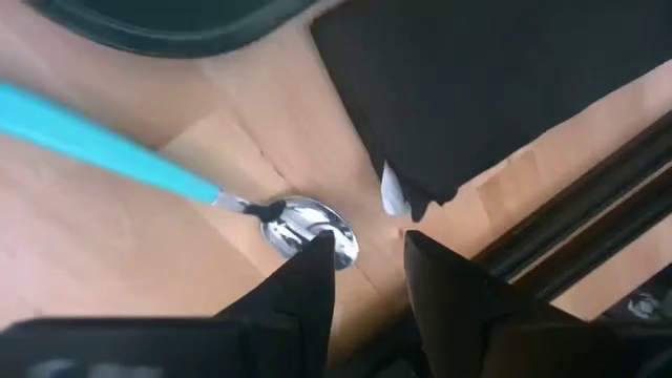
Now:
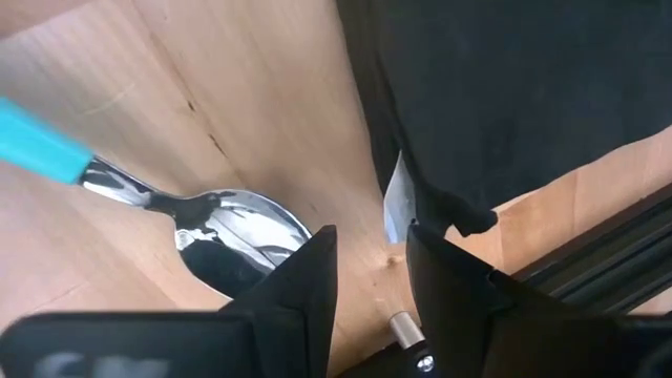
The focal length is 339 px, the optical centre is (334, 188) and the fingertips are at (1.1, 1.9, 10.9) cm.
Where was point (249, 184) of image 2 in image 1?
[300, 192]
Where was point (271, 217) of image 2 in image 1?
[316, 209]
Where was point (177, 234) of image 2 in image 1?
[262, 226]
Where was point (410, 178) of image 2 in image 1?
[396, 176]
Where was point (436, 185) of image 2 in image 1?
[414, 177]
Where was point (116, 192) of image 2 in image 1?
[228, 206]
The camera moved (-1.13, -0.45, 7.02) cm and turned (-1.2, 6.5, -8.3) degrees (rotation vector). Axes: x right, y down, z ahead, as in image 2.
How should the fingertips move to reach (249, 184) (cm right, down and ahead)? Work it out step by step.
Match in image 1: (300, 192)
Lens distortion: small
With the camera's turn undone = (300, 192) rotated by (1.2, -6.5, 8.3) degrees = (261, 177)
Parallax in x = 261 - 249 = 12 px
Pixels from centre = 261 - 334 = -73 px
Depth = (focal length * move right - pixels from centre * move ahead) / parallax = (339 * (-1.13) - (-73) * 7.02) / 12 = (-383.07 - (-512.46)) / 12 = 129.39 / 12 = 10.8 cm
Right of the camera = (x - centre x) * depth / focal length = (249 - 334) * 10.8 / 339 = -2.7 cm
Down from the camera = (y - centre y) * depth / focal length = (184 - 188) * 10.8 / 339 = -0.1 cm
From the fingertips = (right, down, depth) - fingertips = (-2.7, -0.1, 10.8) - (1.1, 1.9, 10.9) = (-3.8, -2.0, -0.1) cm
Is that point where the fingertips would close? no
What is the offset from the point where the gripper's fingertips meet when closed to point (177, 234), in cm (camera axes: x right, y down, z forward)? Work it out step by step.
Match in image 1: (262, 226)
Lens distortion: small
With the camera's turn undone = (262, 226) rotated by (1.2, -6.5, 8.3) degrees = (217, 206)
Parallax in x = 217 - 177 = 40 px
Pixels from centre = 217 - 334 = -117 px
Depth = (focal length * move right - pixels from centre * move ahead) / parallax = (339 * (-1.13) - (-117) * 7.02) / 40 = (-383.07 - (-821.34)) / 40 = 438.27 / 40 = 11.0 cm
Right of the camera = (x - centre x) * depth / focal length = (177 - 334) * 11.0 / 339 = -5.1 cm
Down from the camera = (y - centre y) * depth / focal length = (234 - 188) * 11.0 / 339 = 1.5 cm
From the fingertips = (right, down, depth) - fingertips = (-5.1, 1.5, 11.0) - (1.1, 1.9, 10.9) = (-6.2, -0.4, 0.1) cm
Is that point where the fingertips would close? no
